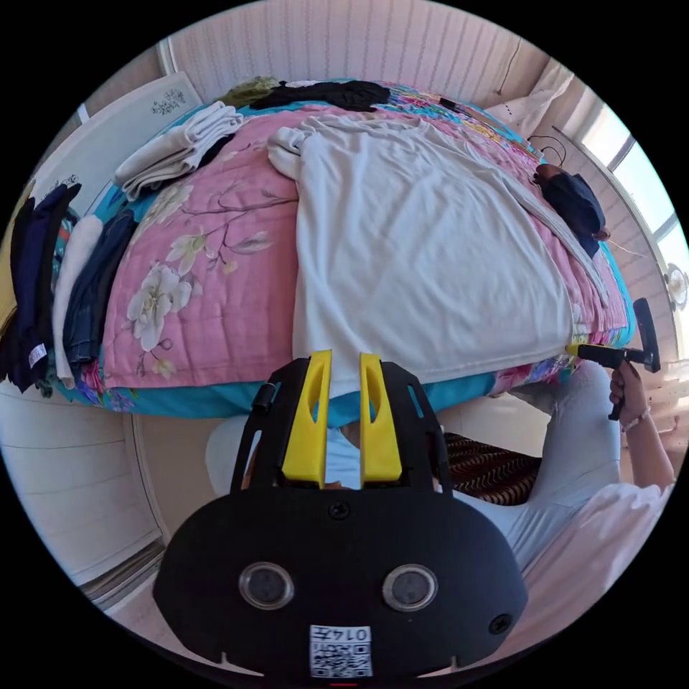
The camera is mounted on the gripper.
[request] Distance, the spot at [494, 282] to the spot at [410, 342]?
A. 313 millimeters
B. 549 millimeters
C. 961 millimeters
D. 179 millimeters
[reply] D
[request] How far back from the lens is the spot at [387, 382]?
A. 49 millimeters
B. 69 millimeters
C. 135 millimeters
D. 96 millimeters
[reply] D
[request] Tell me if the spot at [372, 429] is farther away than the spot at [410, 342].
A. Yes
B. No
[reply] B
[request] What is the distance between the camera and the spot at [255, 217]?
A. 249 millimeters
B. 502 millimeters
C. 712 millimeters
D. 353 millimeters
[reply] A
